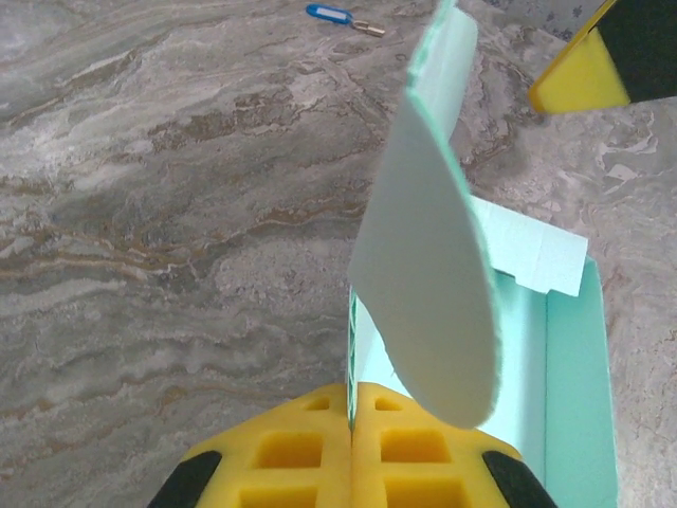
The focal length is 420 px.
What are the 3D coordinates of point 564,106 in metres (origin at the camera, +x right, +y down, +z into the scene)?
(0.104, -0.070, 0.195)

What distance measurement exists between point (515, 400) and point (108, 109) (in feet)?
1.03

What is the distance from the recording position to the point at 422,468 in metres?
0.06

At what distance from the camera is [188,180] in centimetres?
26.0

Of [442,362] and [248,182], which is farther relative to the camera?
[248,182]

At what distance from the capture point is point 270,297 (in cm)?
22.7

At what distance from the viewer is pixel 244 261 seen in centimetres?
23.6

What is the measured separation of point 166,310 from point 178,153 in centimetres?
11.5

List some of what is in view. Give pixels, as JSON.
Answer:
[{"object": "blue key tag", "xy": [323, 13]}]

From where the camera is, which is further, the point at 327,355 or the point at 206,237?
the point at 206,237

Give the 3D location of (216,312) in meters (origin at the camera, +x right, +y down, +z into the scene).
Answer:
(-0.066, 0.030, 0.215)

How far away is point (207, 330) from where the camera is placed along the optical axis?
0.683 ft

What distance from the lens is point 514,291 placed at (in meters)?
0.25

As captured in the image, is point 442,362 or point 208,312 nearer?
point 442,362

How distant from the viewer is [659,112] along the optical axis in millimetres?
469

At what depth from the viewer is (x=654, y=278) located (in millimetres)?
304

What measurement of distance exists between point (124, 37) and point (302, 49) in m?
0.15

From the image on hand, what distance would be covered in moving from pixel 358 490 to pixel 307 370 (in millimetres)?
157
